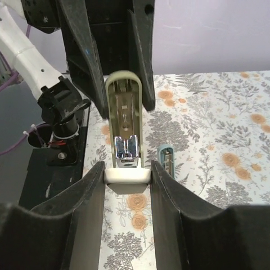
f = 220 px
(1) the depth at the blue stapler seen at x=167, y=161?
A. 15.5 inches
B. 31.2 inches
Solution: A. 15.5 inches
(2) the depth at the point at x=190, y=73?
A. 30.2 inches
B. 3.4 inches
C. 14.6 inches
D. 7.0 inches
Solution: A. 30.2 inches
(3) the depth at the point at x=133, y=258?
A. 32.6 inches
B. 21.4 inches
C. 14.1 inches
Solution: C. 14.1 inches
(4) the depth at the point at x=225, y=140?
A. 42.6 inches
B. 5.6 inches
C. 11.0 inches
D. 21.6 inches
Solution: D. 21.6 inches
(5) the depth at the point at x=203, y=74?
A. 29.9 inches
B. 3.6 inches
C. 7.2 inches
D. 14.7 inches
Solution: A. 29.9 inches
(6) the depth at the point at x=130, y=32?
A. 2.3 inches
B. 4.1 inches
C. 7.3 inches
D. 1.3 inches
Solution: C. 7.3 inches
